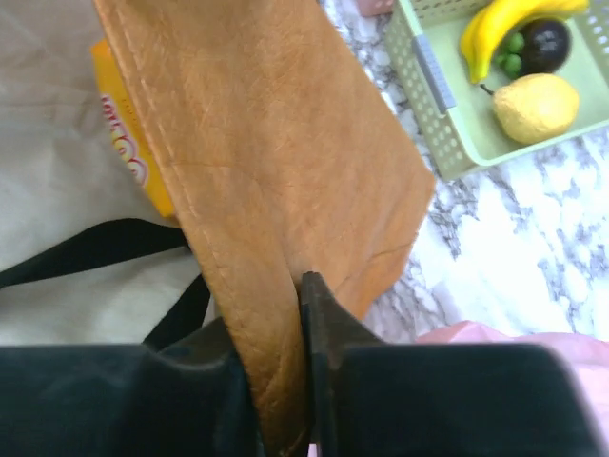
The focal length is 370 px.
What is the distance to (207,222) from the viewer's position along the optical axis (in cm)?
8.4

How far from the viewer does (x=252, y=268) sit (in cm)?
9.3

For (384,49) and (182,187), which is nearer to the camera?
(182,187)

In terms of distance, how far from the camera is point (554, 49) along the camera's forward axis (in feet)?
1.358

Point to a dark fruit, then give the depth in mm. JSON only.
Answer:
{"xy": [545, 43], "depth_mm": 412}

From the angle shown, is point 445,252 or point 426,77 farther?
point 445,252

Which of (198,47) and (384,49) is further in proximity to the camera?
(384,49)

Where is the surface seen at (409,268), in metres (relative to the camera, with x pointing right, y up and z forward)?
(0.112, -0.042, 0.407)

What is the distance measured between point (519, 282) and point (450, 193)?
0.126m

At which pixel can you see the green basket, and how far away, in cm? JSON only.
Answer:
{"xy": [419, 76], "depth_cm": 39.3}

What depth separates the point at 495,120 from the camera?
1.468 ft

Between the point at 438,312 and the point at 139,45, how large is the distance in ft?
1.277

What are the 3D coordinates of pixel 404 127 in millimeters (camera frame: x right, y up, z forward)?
(114, 120, 434)

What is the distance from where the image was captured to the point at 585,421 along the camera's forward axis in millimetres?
30

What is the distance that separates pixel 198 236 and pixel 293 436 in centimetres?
5.6

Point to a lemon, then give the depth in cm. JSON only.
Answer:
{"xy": [536, 108], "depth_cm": 38.6}

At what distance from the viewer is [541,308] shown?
1.367 feet

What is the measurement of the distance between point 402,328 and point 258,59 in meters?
0.331

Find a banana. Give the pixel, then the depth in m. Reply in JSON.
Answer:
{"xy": [500, 21], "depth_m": 0.408}

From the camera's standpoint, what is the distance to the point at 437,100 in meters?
0.364

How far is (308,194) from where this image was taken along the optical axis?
0.156 meters
